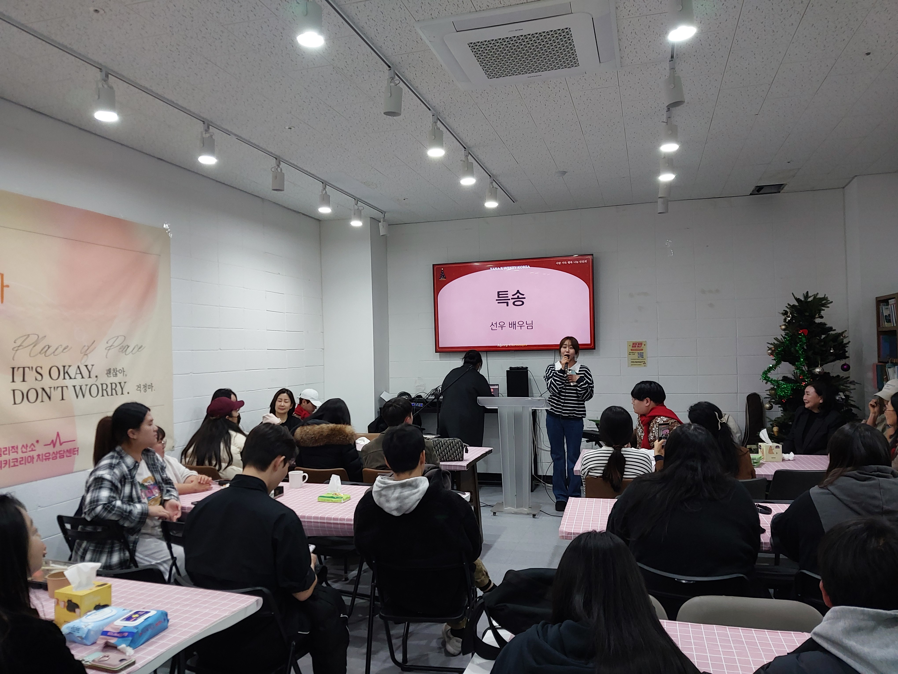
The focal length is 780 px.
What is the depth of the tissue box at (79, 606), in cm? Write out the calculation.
Edges: (54, 611), (111, 584)
Actual size ≈ 19.8 cm
Apparent size = √((111 − 54)² + (611 − 584)²) = 63 px
Distance = focal length × actual size ÷ apparent size = 780 × 19.8 ÷ 63 = 245.1 cm
